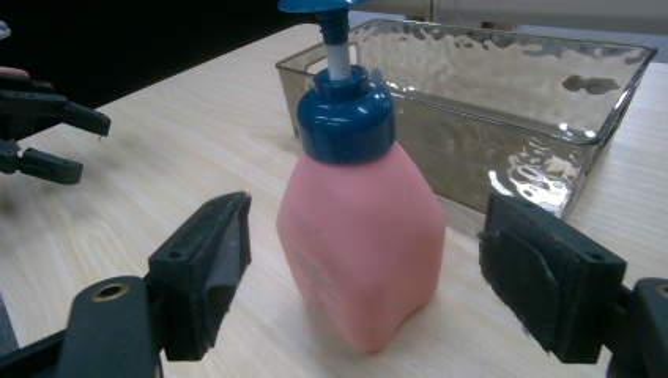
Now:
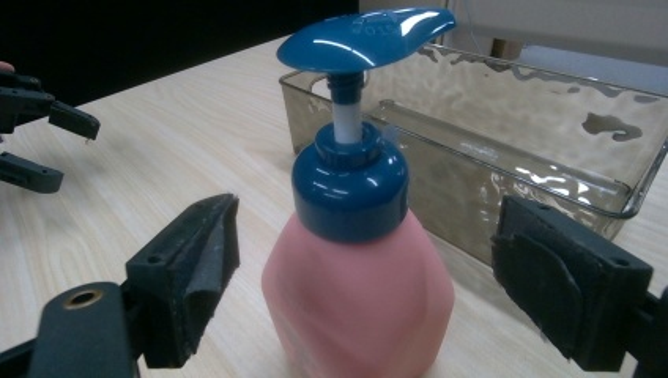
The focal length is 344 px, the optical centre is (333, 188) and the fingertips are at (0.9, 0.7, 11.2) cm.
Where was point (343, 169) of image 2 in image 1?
[339, 102]
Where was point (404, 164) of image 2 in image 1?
[389, 99]
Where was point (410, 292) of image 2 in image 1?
[404, 209]
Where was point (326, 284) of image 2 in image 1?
[332, 205]
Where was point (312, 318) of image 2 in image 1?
[323, 236]
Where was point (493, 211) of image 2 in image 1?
[480, 160]
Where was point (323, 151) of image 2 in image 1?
[321, 89]
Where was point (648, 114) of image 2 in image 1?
[620, 65]
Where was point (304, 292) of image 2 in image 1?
[314, 214]
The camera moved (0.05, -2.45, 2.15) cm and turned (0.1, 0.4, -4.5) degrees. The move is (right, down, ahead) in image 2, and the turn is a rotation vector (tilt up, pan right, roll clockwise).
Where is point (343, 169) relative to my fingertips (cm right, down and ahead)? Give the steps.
Match in image 1: (339, 102)
Lens distortion: small
With the camera's turn undone = (339, 102) rotated by (-0.1, -0.4, 4.5) degrees = (343, 103)
Shift in y = 103 − 169 = -66 px
Pixels from centre = 103 − 188 = -85 px
Depth = (focal length × move down − pixels from centre × move ahead) / shift = (344 × (-2.45) − (-85) × 2.15) / (-66) = (-842.8 − (-182.75)) / (-66) = -660.05 / (-66) = 10.0 cm
Right of the camera = (x − centre x) × depth / focal length = (343 − 333) × 10.0 / 344 = 0.3 cm
Down from the camera = (y − centre y) × depth / focal length = (169 − 188) × 10.0 / 344 = -0.6 cm
Offset = (right, down, depth) − fingertips = (0.3, -0.6, 10.0) − (0.9, 0.7, 11.2) = (-0.6, -1.3, -1.2) cm
Would the fingertips close on that exact spot? maybe
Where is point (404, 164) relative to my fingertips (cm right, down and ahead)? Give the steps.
Match in image 1: (389, 99)
Lens distortion: small
With the camera's turn undone = (389, 99) rotated by (-0.1, -0.4, 4.5) degrees = (393, 104)
Shift in y = 104 − 164 = -60 px
Pixels from centre = 104 − 188 = -84 px
Depth = (focal length × move down − pixels from centre × move ahead) / shift = (344 × (-2.45) − (-84) × 2.15) / (-60) = (-842.8 − (-180.6)) / (-60) = -662.2 / (-60) = 11.0 cm
Right of the camera = (x − centre x) × depth / focal length = (404 − 333) × 11.0 / 344 = 2.3 cm
Down from the camera = (y − centre y) × depth / focal length = (164 − 188) × 11.0 / 344 = -0.8 cm
Offset = (right, down, depth) − fingertips = (2.3, -0.8, 11.0) − (0.9, 0.7, 11.2) = (1.4, -1.5, -0.2) cm
Would the fingertips close on that exact spot? maybe
